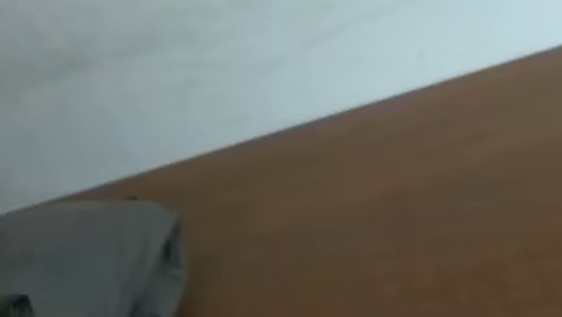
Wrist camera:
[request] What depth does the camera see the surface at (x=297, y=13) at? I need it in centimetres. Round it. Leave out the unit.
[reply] 59
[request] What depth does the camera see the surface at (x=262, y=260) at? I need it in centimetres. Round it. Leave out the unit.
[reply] 49
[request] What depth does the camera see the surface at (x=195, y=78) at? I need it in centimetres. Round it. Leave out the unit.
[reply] 61
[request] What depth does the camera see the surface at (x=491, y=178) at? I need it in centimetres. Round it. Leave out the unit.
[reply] 48
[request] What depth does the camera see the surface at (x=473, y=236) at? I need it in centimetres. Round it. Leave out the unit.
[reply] 44
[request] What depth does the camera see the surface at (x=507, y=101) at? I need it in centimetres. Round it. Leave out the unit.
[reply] 57
